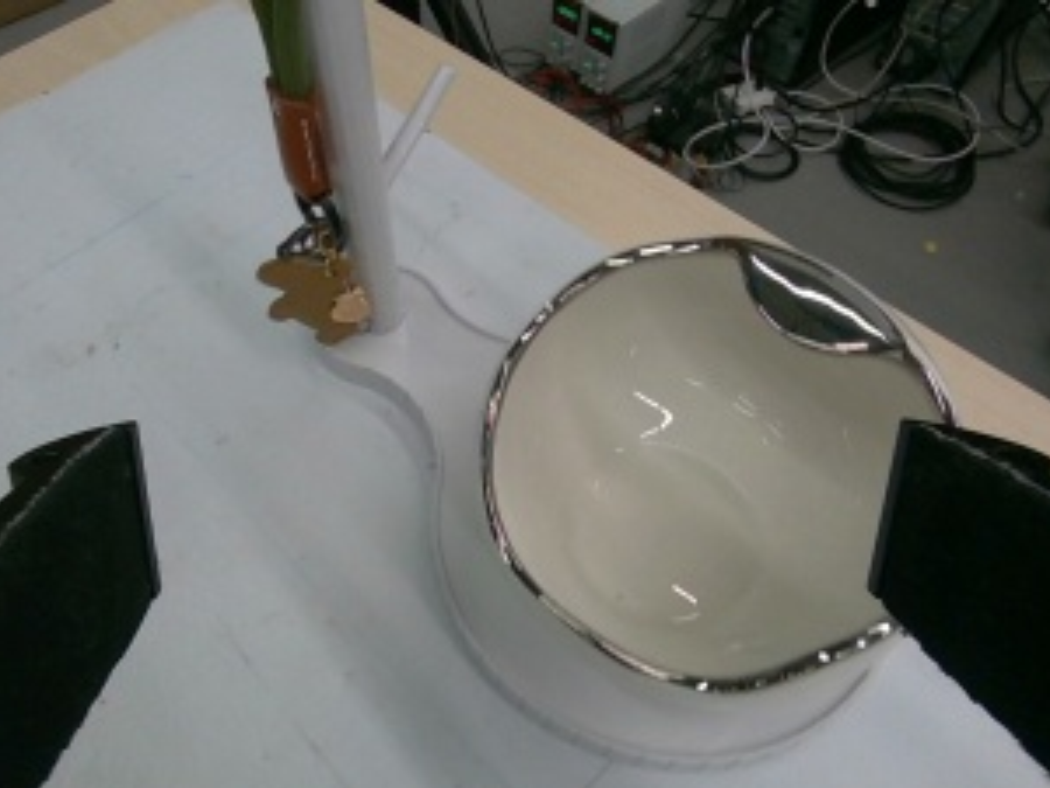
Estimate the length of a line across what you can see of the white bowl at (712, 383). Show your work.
Real size ≈ 15.9 cm
Opposite edges: (629, 753), (762, 245)
Size in the image = √((762 - 629)² + (753 - 245)²) = 525 px
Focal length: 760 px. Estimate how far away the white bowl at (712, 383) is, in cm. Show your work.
Depth = focal length · real size / size in the image = 760 · 15.9 / 525 = 23.0 cm
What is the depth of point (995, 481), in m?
0.077
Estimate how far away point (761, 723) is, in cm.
24.1
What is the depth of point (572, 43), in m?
1.388
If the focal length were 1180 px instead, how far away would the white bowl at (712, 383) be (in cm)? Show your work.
Depth = focal length · real size / size in the image = 1180 · 15.9 / 525 = 35.7 cm
